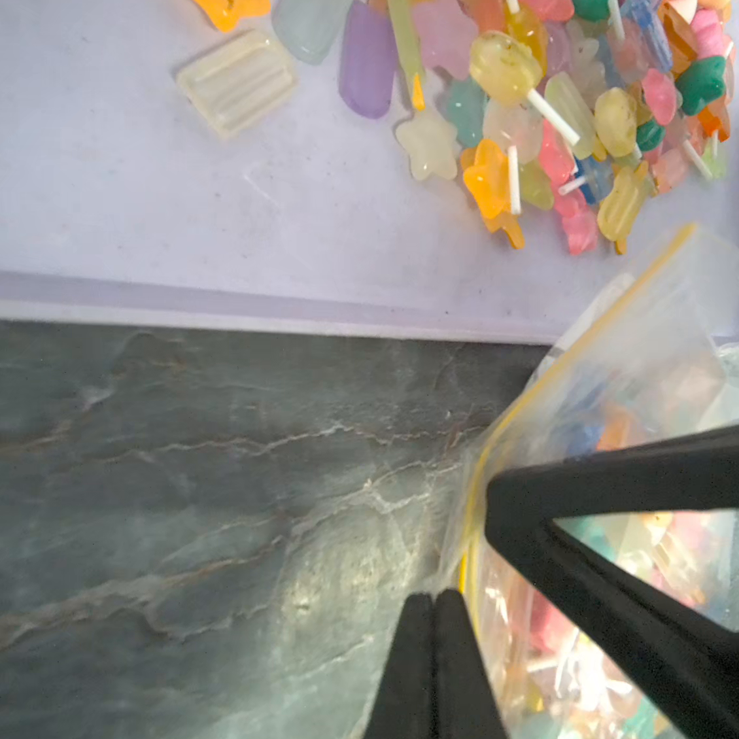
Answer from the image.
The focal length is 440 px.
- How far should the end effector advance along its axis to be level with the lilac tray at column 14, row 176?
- Around 2.7 centimetres.
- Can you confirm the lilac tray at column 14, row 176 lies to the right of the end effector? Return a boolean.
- False
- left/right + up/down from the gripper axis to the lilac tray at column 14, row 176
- Left by 7.7 centimetres, up by 8.1 centimetres.
